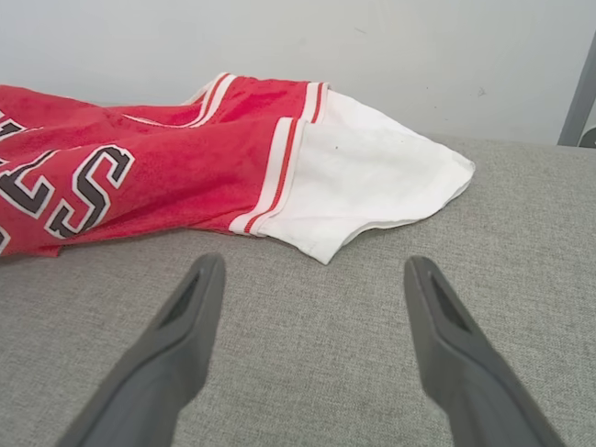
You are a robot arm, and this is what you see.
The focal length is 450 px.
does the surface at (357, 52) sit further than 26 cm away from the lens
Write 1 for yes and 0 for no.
1
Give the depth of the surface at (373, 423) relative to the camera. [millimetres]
Seen from the camera, the surface at (373, 423) lies at a depth of 197 mm.
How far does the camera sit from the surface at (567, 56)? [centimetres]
Looking through the camera, the surface at (567, 56) is about 48.0 cm away.
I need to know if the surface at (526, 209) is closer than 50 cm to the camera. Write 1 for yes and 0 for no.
1
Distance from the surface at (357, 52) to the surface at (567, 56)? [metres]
Measured in 3D, the distance from the surface at (567, 56) to the surface at (357, 52) is 0.231 m.
